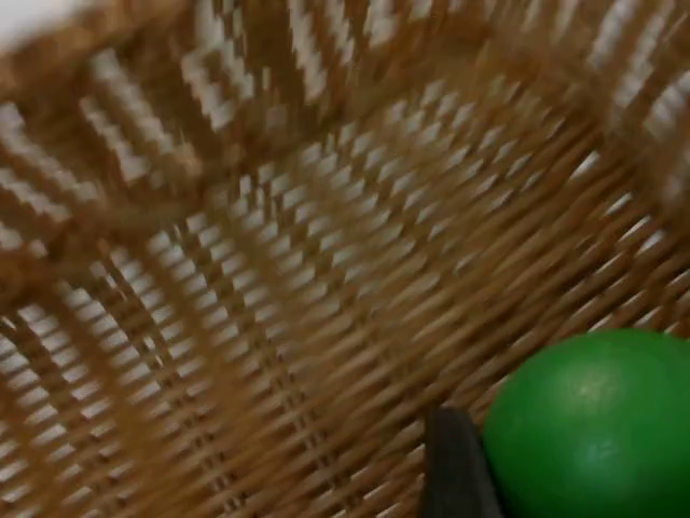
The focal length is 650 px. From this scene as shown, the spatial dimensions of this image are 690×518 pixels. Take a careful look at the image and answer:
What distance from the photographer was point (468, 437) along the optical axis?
0.103 metres

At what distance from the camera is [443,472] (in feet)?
0.303
